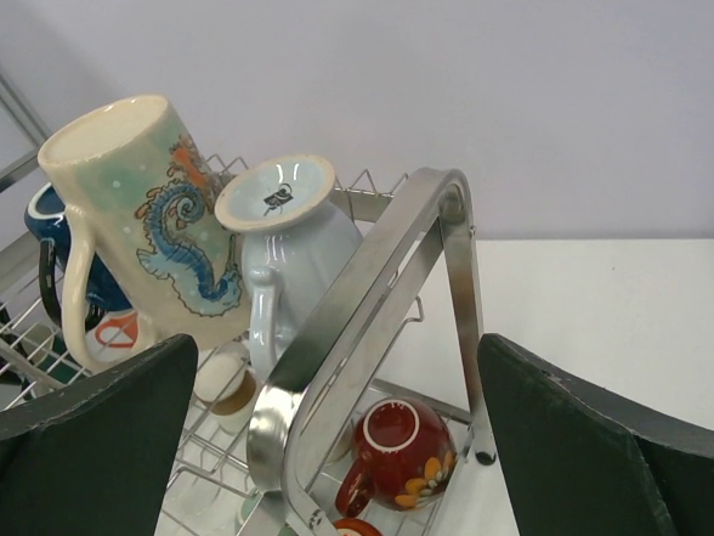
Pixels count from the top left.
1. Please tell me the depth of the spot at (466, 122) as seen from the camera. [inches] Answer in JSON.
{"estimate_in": 26.5}
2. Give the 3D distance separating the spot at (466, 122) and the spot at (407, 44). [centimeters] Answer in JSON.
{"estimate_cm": 13.5}
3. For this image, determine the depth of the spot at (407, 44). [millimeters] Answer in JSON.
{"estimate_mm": 617}
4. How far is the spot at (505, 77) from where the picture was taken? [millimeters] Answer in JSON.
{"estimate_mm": 617}
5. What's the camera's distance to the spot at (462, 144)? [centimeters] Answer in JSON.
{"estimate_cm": 69.9}
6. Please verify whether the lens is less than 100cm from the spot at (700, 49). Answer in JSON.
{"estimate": true}
